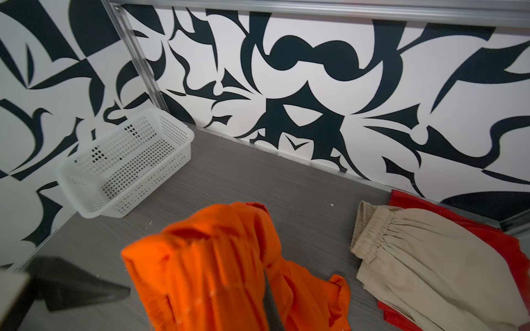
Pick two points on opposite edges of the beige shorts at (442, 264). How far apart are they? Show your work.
Physical size ≈ 21.5 cm
Edges: (406, 317), (467, 230)
Apparent size = √((467 − 406)² + (317 − 230)²) = 106 px
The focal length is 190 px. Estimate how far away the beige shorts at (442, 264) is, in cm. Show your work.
Depth = focal length × physical size ÷ apparent size = 190 × 21.5 ÷ 106 = 38.5 cm
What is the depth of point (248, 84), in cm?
56.3
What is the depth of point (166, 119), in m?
0.652
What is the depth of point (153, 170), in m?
0.529
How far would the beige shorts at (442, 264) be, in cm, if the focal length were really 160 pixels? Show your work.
Depth = focal length × physical size ÷ apparent size = 160 × 21.5 ÷ 106 = 32.5 cm
